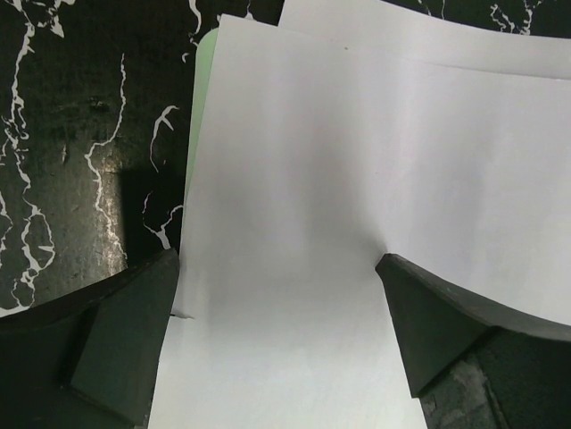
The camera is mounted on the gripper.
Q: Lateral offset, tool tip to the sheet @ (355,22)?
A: 3.1 centimetres right
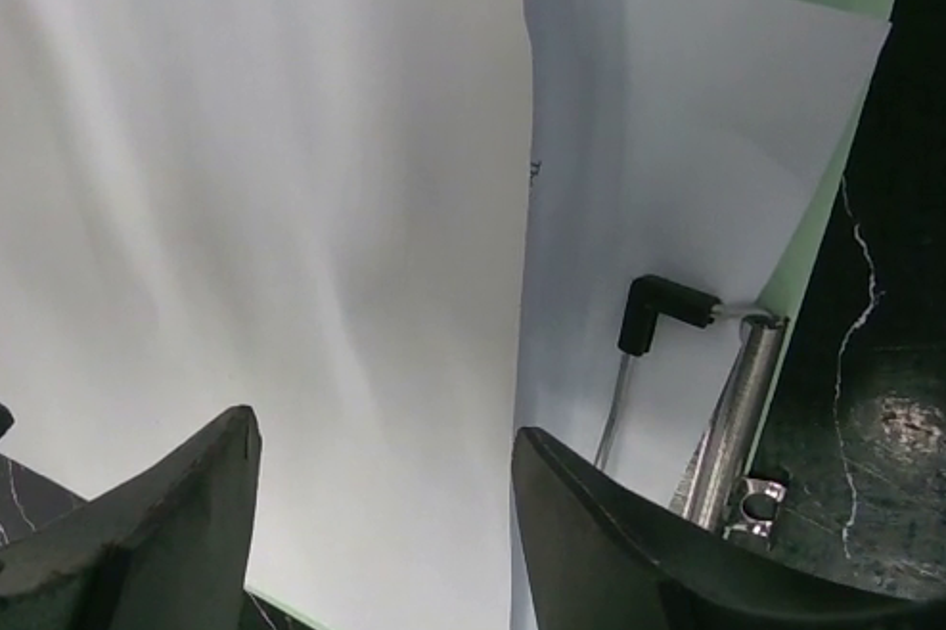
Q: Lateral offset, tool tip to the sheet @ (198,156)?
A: 4.8 centimetres left
